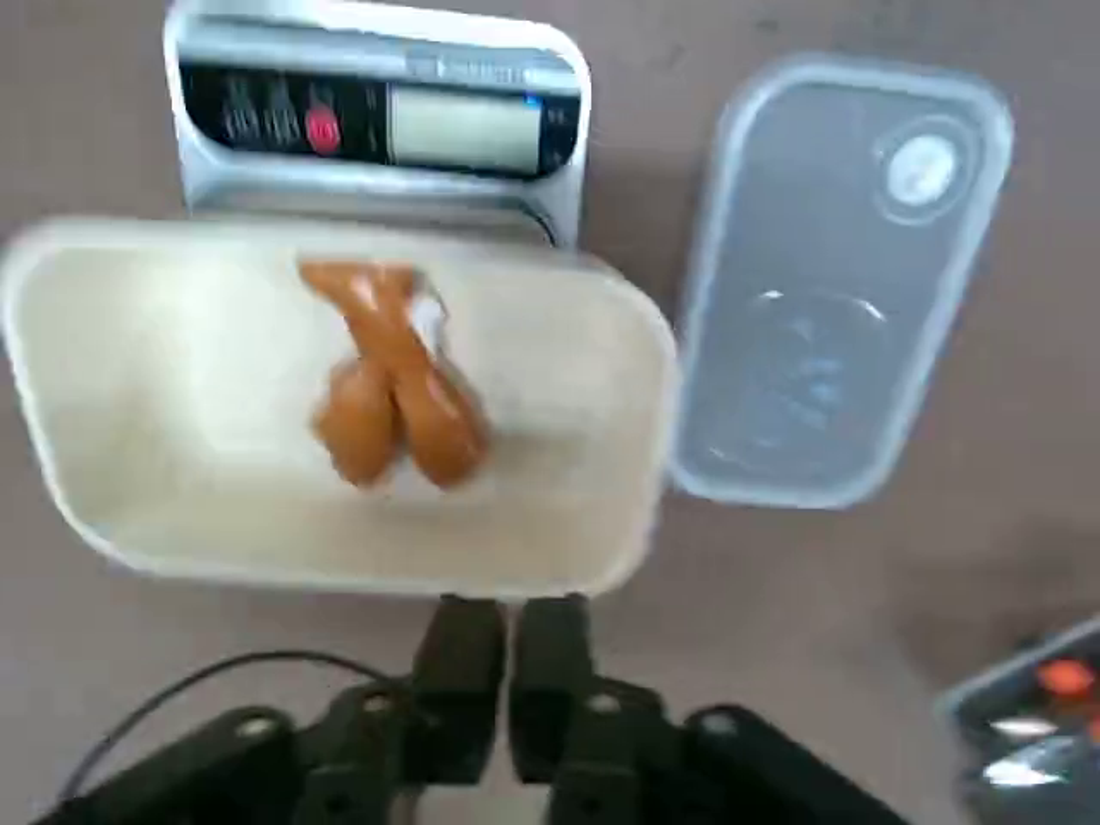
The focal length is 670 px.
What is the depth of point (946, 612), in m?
0.363
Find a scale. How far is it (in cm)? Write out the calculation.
Pixel: (399, 116)
Opposite edges: (170, 96), (586, 137)
Size in pixels = sqrt((586 - 170)^2 + (137 - 96)^2) = 418 px
Physical size ≈ 14.8 cm
Depth = focal length * physical size / size in pixels = 670 * 14.8 / 418 = 23.7 cm
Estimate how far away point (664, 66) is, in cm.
24.4
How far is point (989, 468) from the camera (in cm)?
32.2
